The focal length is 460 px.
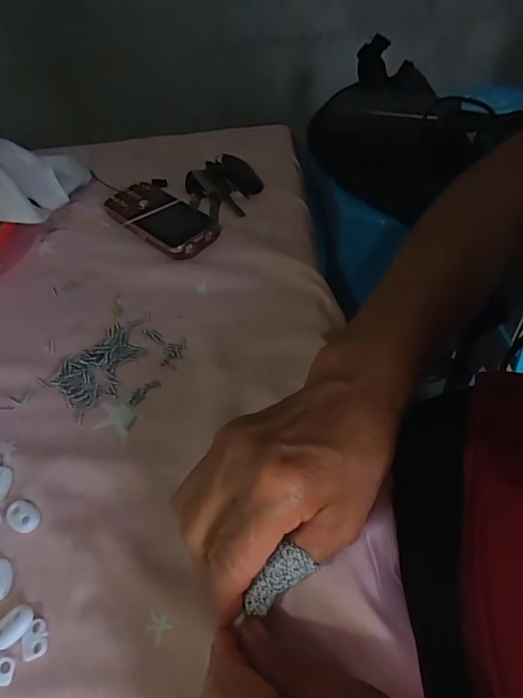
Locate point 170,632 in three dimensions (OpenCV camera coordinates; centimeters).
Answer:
(-4.6, 14.3, 22.0)

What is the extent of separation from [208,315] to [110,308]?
3.24 inches

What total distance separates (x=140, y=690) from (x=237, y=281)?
0.938 ft

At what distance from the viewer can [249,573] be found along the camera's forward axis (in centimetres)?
19.0

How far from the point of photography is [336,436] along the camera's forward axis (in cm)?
20.9

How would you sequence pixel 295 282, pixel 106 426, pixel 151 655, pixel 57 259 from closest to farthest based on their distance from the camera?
1. pixel 151 655
2. pixel 106 426
3. pixel 295 282
4. pixel 57 259

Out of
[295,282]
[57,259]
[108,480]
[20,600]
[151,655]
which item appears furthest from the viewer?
[57,259]

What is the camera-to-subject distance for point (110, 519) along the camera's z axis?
0.261 meters

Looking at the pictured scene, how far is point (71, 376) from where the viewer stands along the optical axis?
1.104 feet

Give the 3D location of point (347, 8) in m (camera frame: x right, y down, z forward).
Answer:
(0.126, -0.494, 0.712)

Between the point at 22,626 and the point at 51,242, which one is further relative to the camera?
the point at 51,242

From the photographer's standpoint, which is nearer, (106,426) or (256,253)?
(106,426)

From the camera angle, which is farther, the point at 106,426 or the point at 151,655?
the point at 106,426

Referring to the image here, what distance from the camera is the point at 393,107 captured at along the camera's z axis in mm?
494

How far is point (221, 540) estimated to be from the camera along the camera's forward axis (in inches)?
7.68

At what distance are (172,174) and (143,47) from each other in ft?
1.217

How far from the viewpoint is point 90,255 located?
1.401 feet

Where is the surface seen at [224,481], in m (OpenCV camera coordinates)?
(-0.017, 0.060, 0.203)

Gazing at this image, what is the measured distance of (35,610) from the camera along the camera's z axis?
0.769 ft

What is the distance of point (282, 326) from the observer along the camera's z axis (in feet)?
1.159

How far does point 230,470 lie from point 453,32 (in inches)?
33.10

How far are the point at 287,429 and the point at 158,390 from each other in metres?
0.142

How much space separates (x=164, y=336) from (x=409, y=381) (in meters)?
0.195
